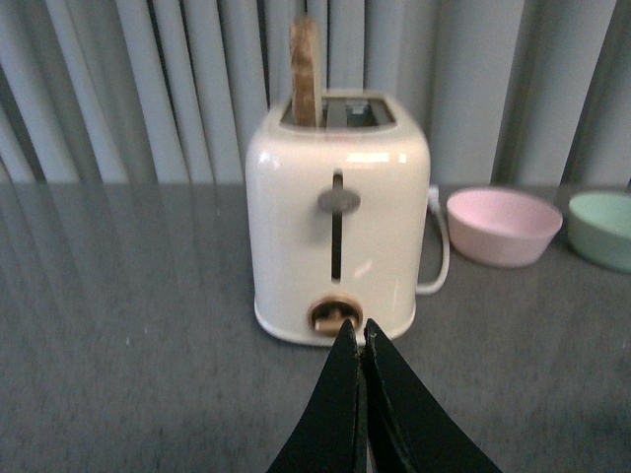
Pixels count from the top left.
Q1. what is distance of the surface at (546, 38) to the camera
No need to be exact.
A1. 524 mm

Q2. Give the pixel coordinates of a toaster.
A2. (336, 212)

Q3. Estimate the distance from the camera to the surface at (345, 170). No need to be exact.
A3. 229 mm

